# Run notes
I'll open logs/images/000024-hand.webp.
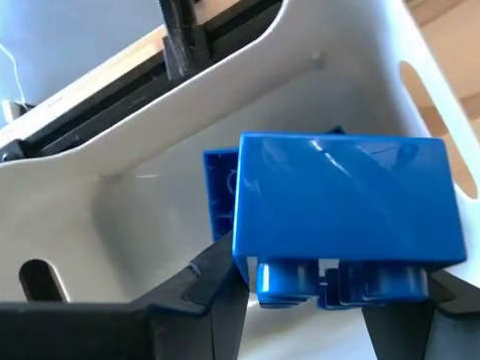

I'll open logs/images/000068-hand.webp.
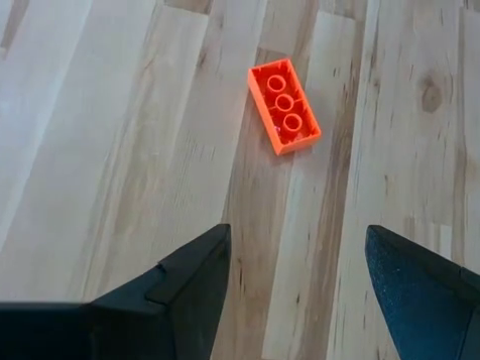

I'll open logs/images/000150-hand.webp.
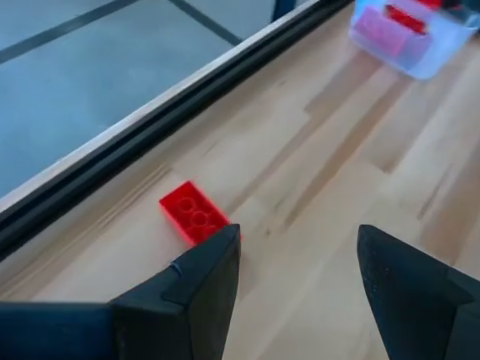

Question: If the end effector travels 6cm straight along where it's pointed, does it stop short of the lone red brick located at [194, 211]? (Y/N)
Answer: Y

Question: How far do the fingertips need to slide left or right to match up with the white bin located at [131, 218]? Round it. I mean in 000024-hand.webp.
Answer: Taken left-right from the claw, the white bin located at [131, 218] is located 10cm to the left.

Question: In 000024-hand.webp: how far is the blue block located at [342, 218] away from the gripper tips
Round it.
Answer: The gap between the jaw tips and the blue block located at [342, 218] is about 5cm.

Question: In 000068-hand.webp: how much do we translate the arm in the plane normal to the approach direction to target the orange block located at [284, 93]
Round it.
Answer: The gripper is lined up with the orange block located at [284, 93] once it moves 0cm to the left and 4cm up.

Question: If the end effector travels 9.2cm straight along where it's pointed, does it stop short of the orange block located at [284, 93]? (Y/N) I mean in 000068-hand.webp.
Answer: Y

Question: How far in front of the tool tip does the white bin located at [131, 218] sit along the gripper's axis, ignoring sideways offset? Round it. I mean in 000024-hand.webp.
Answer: Depth-wise, along the approach, the white bin located at [131, 218] lies in front of the fingers by 10cm.

